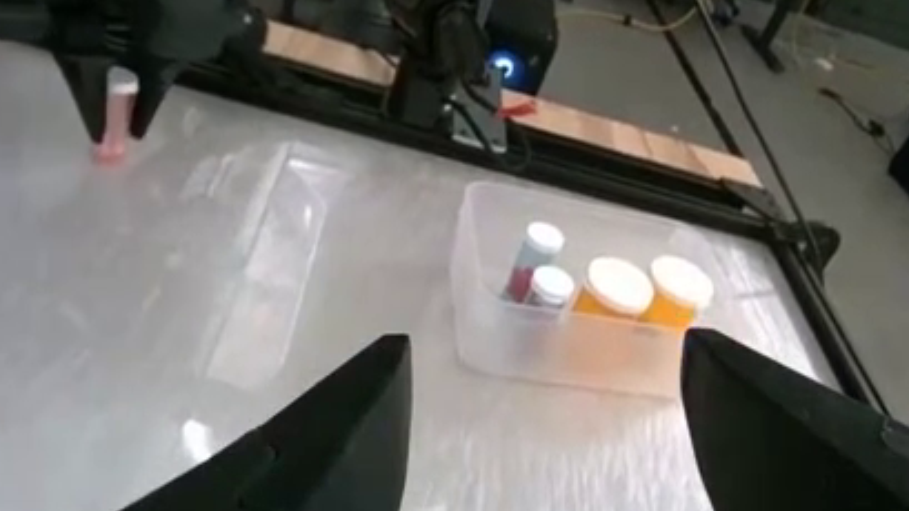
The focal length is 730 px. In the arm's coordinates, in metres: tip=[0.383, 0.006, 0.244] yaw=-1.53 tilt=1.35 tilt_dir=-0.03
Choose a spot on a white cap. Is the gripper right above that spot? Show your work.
White cap: at (618, 283)
Spot straight below the gripper: below the image
Gap right in the image ≈ 0.122 m
Gap up in the image ≈ 0.281 m
Image right, in the arm's axes = (cos(yaw), sin(yaw)) = (cos(-1.53), sin(-1.53)) = (0.041, -0.999)
Image up, in the arm's axes = (-sin(yaw), cos(yaw)) = (0.999, 0.041)
Move = gap right × image right + gap up × image up = 0.122 × (0.041, -0.999) + 0.281 × (0.999, 0.041) = (0.286, -0.110) m
Goal = tip + move = (0.383, 0.006) + (0.286, -0.110) = (0.669, -0.104) m
Distance to move = √(0.286² + (-0.110)²) = 0.306 m
Lined up (within 0.02 m)? 0.306 ≥ 0.02, so no
